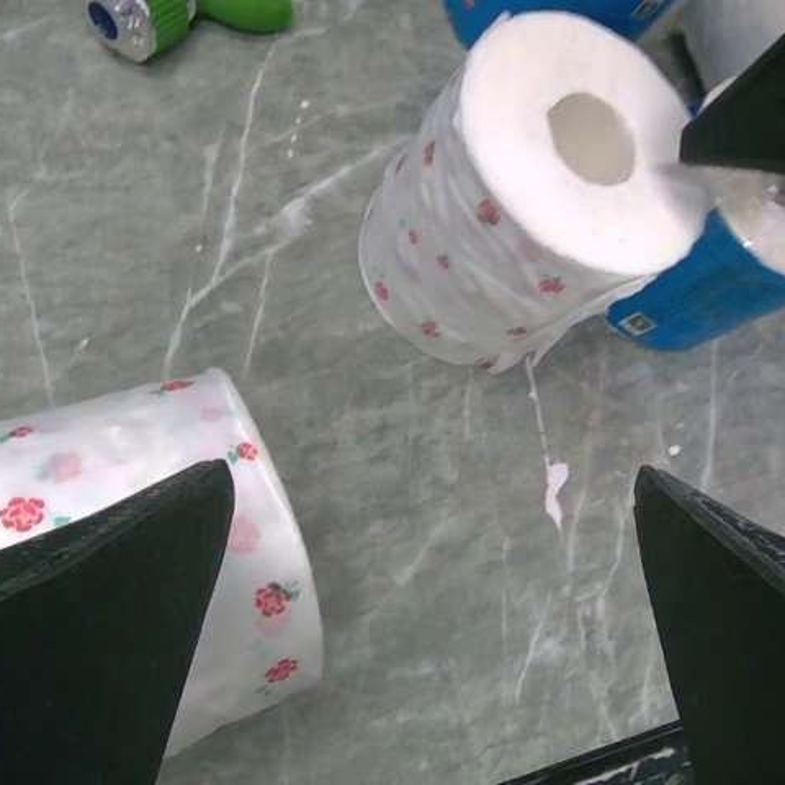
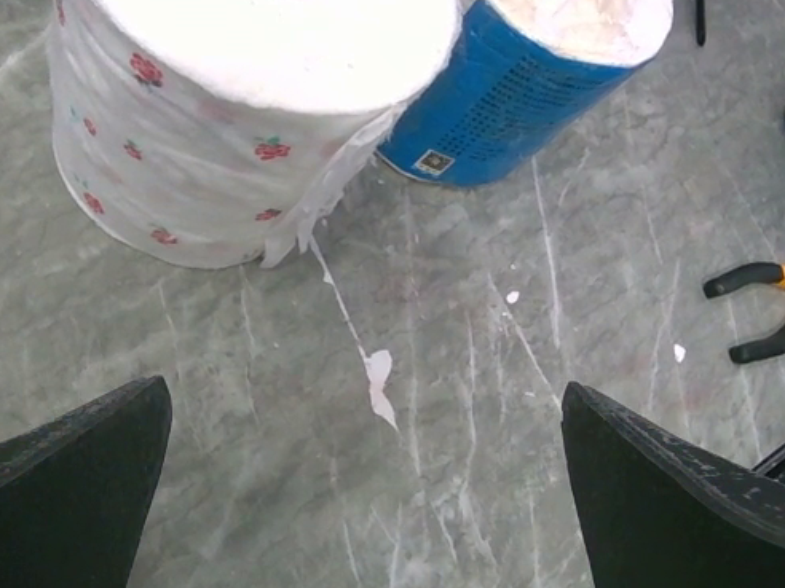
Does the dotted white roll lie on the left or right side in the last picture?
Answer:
left
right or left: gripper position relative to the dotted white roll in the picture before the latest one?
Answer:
left
